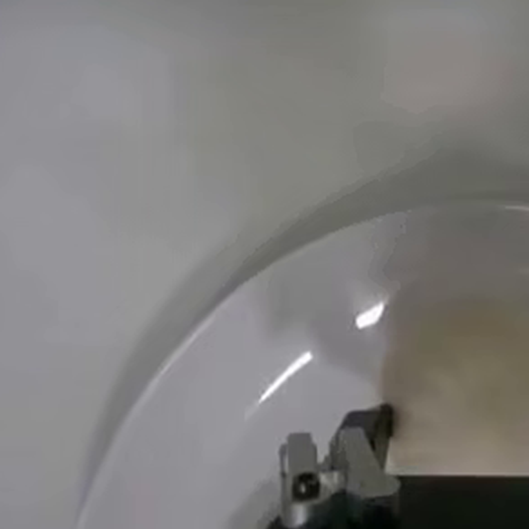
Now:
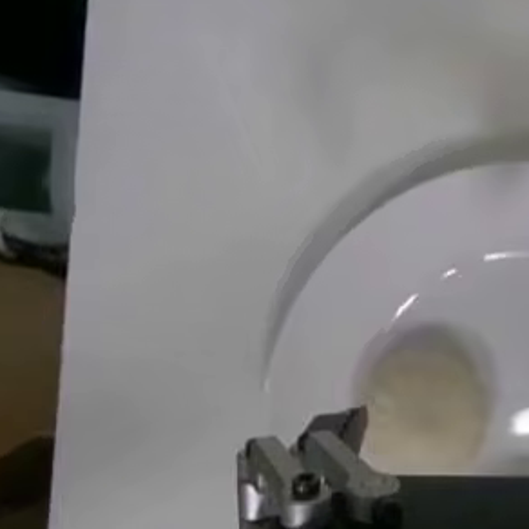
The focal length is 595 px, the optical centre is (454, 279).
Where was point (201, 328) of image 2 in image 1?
out of view
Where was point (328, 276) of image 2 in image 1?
[150, 454]
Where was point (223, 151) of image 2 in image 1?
out of view
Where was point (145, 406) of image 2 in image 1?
out of view
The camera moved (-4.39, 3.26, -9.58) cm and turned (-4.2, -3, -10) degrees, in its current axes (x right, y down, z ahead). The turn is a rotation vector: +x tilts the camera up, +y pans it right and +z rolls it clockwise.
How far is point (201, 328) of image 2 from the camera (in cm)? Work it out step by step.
Same point in image 1: out of view, so can't triangulate
Estimated depth ~ 34.3 cm
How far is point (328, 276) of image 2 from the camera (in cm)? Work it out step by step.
Same point in image 1: (150, 454)
Lens distortion: small
Without the rotation = (150, 454) rotated by (4.2, 3, 10) degrees = (172, 354)
Shift in x = 172 - 328 = -156 px
Pixels from centre = 172 - 454 = -282 px
Depth = (focal length * move right - pixels from centre * move ahead) / shift = (595 * (-4.39) - (-282) * (-9.58)) / (-156) = (-2612.05 - 2701.56) / (-156) = -5313.61 / (-156) = 34.1 cm
